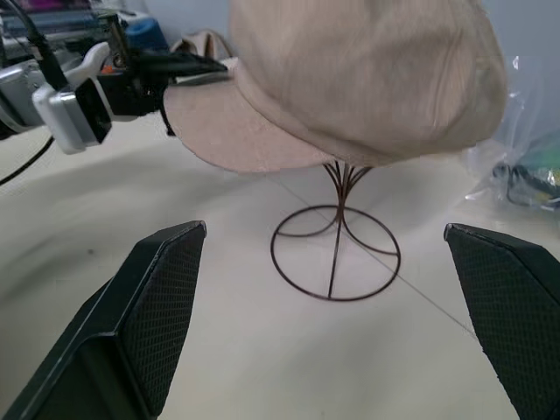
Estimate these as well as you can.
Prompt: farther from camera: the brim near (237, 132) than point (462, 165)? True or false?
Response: False.

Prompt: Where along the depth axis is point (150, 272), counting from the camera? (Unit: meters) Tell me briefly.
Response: It's 0.07 metres away.

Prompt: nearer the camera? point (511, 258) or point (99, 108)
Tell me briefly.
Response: That would be point (511, 258).

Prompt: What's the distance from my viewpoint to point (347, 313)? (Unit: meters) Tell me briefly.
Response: Somewhere near 0.34 metres.

